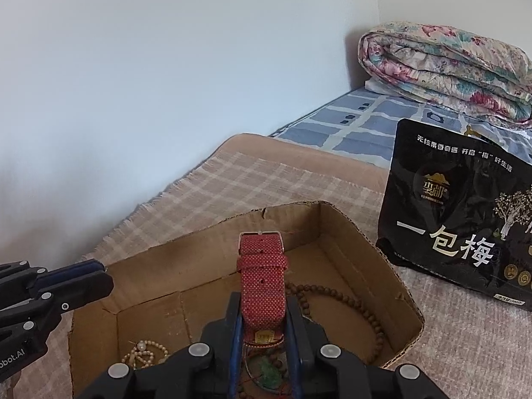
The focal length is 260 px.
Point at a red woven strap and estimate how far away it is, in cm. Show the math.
Location: (262, 263)
Opposite edges: (262, 233), (262, 344)
Size in pixels = 344 - 233 = 111 px
True size ≈ 5.0 cm
Depth = focal length · true size / size in pixels = 260 · 5.0 / 111 = 11.7 cm
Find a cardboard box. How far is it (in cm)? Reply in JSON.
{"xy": [177, 286], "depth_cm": 26.2}
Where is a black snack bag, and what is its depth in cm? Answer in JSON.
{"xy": [469, 214], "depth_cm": 18.5}
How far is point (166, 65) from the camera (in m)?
0.346
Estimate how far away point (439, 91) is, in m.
0.666
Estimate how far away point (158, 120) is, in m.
0.381
